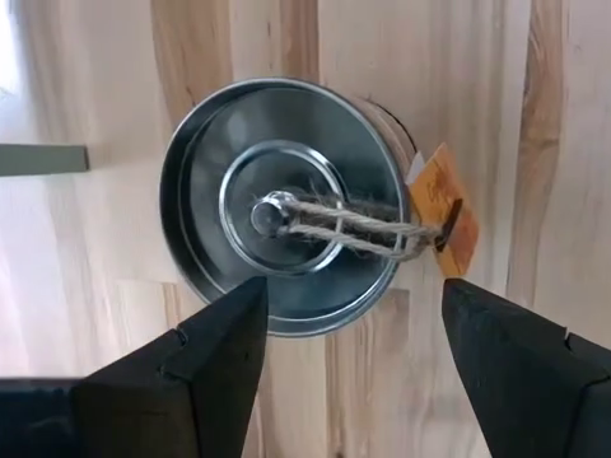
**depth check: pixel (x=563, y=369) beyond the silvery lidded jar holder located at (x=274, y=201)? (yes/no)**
No

